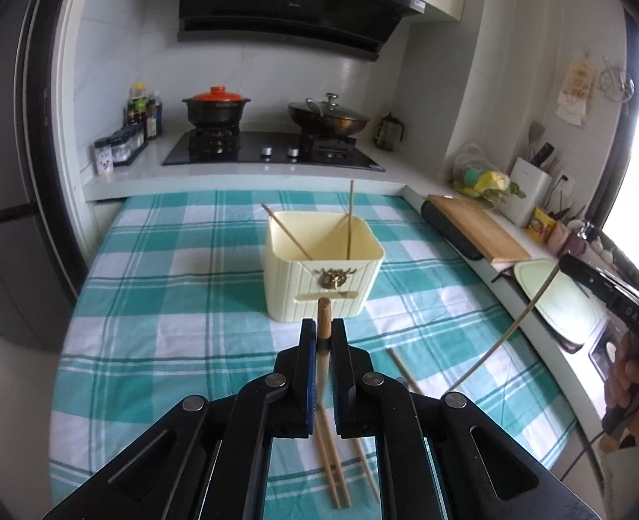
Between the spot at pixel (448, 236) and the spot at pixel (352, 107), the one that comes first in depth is the spot at pixel (448, 236).
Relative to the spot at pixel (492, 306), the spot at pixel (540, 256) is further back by 155 millimeters.
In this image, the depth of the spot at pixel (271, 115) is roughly 1102 millimeters.
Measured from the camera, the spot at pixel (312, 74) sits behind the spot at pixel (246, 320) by 624 millimeters.
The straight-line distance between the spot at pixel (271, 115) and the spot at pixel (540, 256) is 1250 millimeters.
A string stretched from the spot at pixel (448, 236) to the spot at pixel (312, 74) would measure 947 millimeters.
